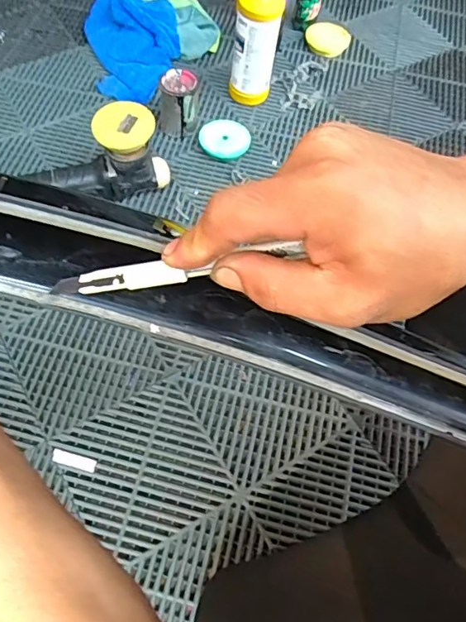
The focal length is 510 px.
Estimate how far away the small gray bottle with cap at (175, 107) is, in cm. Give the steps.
Edge pixels: (180, 68), (174, 137)
Physical size: about 13.3 cm
Size in pixels = sqrt((180 - 174)^2 + (137 - 68)^2) = 69 px
Depth = focal length * physical size / size in pixels = 510 * 13.3 / 69 = 98.3 cm
